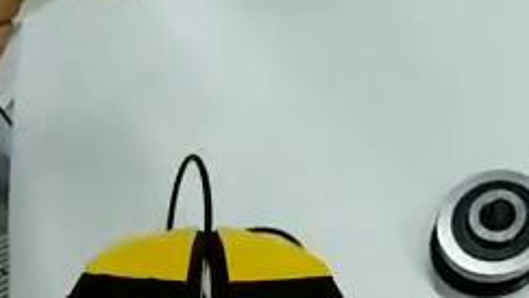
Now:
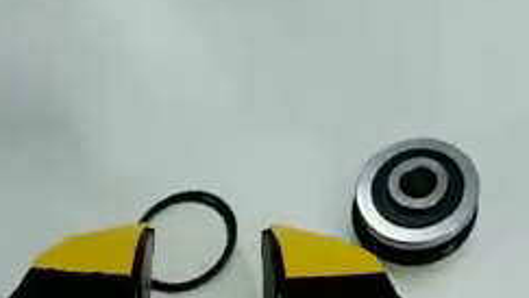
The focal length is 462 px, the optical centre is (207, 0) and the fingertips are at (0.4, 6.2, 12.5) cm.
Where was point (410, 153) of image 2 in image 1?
[489, 185]
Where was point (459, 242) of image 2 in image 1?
out of view
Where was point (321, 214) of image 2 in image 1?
[394, 246]
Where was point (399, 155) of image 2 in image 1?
[479, 187]
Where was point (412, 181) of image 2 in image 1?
[492, 214]
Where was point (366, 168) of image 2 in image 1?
[446, 200]
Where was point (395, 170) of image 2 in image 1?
[475, 203]
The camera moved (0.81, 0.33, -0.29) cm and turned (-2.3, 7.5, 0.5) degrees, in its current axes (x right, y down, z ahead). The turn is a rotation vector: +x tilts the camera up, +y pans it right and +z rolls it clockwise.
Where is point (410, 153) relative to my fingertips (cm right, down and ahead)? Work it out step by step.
Match in image 1: (489, 185)
Lens distortion: too large to triangulate
Depth ≈ 14.1 cm
Right of the camera ≈ 7.0 cm
Down from the camera ≈ 5.2 cm
Offset = (right, down, depth) - fingertips = (7.0, 5.2, 14.1) - (0.4, 6.2, 12.5) = (6.6, -1.0, 1.6) cm
Between the fingers? no
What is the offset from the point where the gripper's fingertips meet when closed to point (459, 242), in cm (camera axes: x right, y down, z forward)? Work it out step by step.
Match in image 1: out of view, so can't triangulate
Depth ≈ 11.8 cm
Right of the camera ≈ 8.2 cm
Down from the camera ≈ 7.8 cm
Offset = (right, down, depth) - fingertips = (8.2, 7.8, 11.8) - (0.4, 6.2, 12.5) = (7.8, 1.6, -0.7) cm
Between the fingers? no
